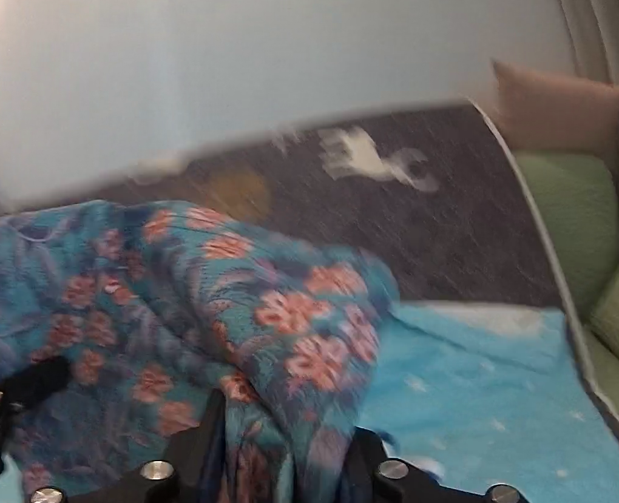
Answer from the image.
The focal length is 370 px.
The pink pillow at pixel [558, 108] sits 73.2 cm from the camera.
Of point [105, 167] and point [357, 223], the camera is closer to point [357, 223].
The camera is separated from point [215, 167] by 100.2 cm.
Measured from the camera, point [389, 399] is 51.8 cm away.
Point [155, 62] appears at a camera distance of 100.6 cm.
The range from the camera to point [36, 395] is 13.1 cm.
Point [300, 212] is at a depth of 84.5 cm.
